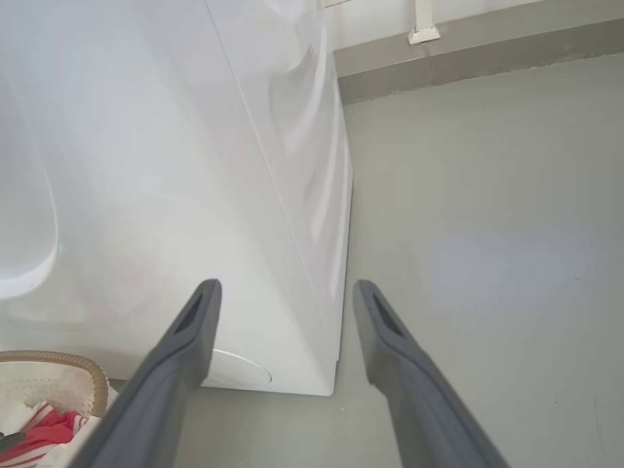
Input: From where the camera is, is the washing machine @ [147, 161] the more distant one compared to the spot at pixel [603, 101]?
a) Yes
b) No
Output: b) No
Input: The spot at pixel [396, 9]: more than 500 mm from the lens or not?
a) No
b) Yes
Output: b) Yes
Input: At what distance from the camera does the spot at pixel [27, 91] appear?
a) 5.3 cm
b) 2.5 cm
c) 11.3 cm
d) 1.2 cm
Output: c) 11.3 cm
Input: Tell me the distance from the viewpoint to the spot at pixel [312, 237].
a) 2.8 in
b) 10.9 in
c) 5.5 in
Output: b) 10.9 in
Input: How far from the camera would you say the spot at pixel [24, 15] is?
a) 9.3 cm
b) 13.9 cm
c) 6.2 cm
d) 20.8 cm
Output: a) 9.3 cm
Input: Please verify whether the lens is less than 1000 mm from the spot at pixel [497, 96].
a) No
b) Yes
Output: b) Yes
